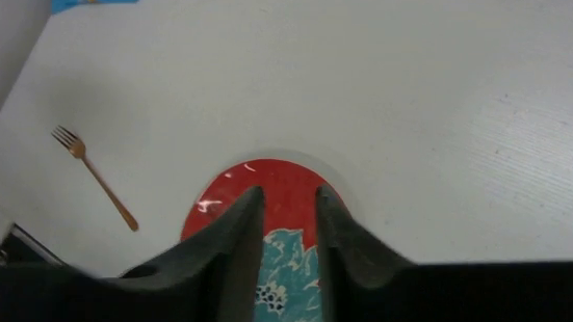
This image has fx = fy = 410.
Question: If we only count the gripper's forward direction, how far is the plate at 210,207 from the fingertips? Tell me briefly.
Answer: Something like 0.165 metres.

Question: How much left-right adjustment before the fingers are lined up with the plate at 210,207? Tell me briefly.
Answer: About 0.102 metres to the left.

